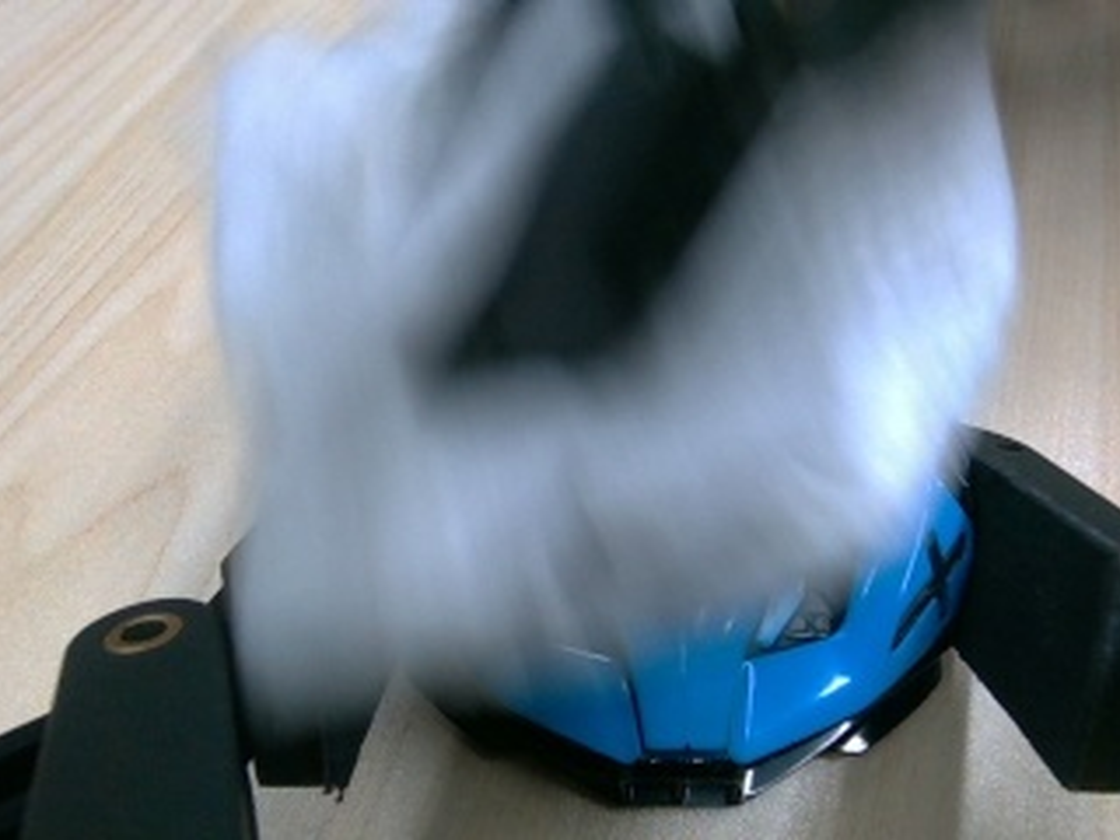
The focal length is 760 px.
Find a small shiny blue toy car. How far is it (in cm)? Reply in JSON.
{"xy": [680, 715], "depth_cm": 7.2}
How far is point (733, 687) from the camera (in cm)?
7.2
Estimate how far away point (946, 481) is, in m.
0.08
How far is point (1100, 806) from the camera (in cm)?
8.5
